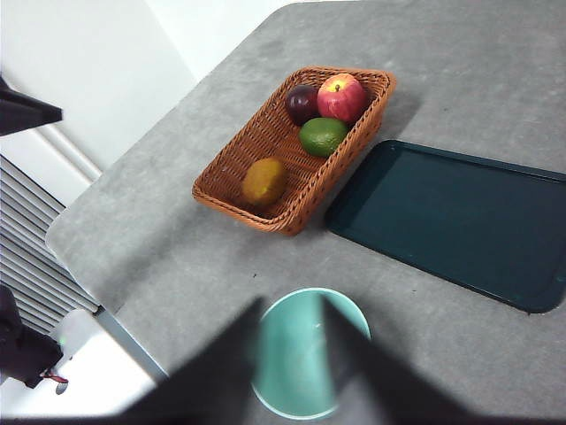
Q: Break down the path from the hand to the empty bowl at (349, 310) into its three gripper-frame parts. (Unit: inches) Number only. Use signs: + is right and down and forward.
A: [2, 6, 9]
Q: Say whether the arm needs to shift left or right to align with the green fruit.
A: right
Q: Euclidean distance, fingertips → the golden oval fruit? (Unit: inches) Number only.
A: 16
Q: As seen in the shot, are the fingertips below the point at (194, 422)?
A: no
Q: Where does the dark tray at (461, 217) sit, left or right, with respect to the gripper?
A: right
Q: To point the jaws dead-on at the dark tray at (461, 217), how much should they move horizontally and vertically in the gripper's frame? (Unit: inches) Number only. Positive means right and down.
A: [7, 4]
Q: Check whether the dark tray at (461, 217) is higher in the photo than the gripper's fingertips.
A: yes
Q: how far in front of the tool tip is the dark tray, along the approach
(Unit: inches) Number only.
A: 12
